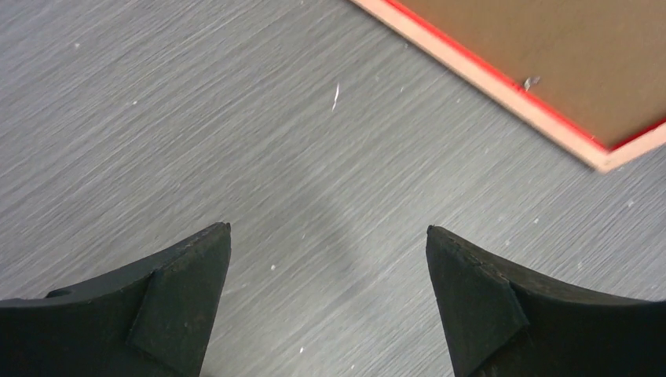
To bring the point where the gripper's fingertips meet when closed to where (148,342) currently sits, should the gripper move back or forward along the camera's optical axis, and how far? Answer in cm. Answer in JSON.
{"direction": "back", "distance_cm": 6.6}

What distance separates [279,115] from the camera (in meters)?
0.301

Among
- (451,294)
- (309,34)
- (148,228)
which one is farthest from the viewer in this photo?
(309,34)

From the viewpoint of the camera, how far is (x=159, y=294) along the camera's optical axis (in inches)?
3.48

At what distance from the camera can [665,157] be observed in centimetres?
32.2

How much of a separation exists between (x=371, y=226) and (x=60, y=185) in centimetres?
26.6

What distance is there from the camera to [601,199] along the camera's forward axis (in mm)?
314

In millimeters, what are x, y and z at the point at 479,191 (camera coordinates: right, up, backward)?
(133, 0, -307)

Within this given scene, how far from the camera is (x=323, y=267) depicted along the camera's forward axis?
29.1 centimetres

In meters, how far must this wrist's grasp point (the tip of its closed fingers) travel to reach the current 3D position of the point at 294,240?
0.148

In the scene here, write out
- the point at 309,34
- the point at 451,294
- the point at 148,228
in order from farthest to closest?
the point at 309,34 → the point at 148,228 → the point at 451,294

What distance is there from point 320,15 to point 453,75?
0.445ft

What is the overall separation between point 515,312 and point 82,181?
1.083 feet

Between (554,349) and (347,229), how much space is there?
233 mm

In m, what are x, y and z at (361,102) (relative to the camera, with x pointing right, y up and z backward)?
(0.026, 0.080, -0.307)

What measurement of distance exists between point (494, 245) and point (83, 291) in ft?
1.001

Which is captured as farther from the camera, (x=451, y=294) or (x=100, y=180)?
(x=100, y=180)

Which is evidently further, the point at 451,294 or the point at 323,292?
the point at 323,292

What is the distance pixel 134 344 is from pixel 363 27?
0.310 m

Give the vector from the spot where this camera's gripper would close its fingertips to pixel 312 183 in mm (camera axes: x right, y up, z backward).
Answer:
(-16, 24, -148)

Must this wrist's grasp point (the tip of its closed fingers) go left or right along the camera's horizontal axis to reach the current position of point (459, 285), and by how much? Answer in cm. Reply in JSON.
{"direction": "right", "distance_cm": 4.4}

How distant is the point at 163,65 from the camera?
0.298m

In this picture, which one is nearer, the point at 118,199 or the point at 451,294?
the point at 451,294

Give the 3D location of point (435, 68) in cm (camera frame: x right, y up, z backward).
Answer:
(9.6, 11.4, -31.5)

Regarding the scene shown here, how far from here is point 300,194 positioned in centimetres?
29.6

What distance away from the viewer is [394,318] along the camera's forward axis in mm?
292

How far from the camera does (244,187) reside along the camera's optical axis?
29.3 cm
